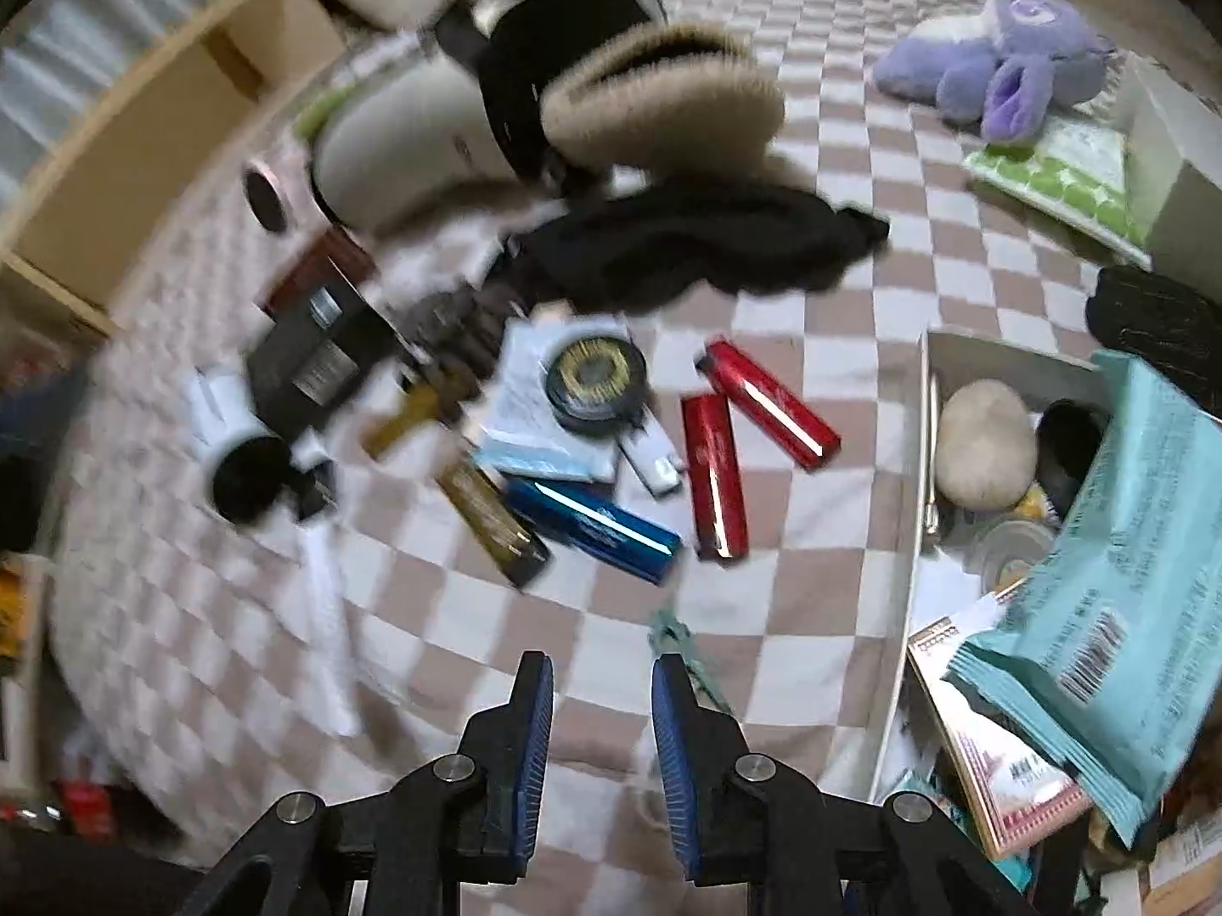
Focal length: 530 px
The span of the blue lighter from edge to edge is 2.4 centimeters.
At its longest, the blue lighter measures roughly 8.5 centimeters.
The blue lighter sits 23.5 centimeters from the camera.
